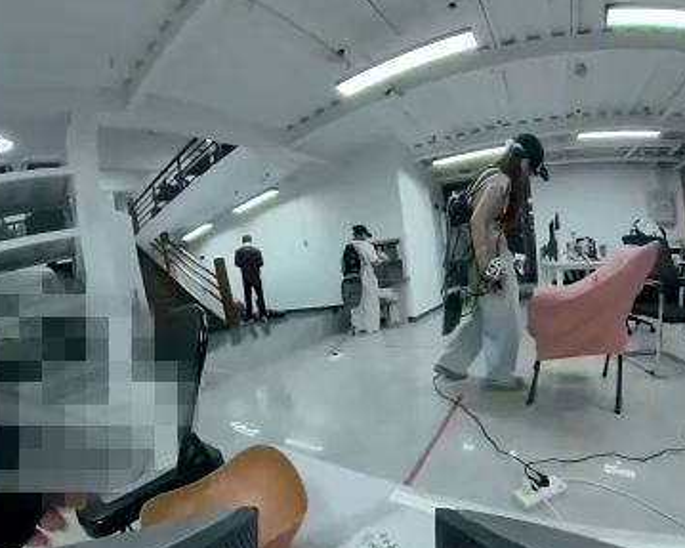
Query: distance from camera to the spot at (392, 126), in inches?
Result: 164.2
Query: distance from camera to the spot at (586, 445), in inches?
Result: 33.6
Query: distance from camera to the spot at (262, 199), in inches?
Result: 217.7
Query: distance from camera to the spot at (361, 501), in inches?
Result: 14.0
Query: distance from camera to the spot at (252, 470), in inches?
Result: 14.9
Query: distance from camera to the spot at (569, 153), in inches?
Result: 164.4
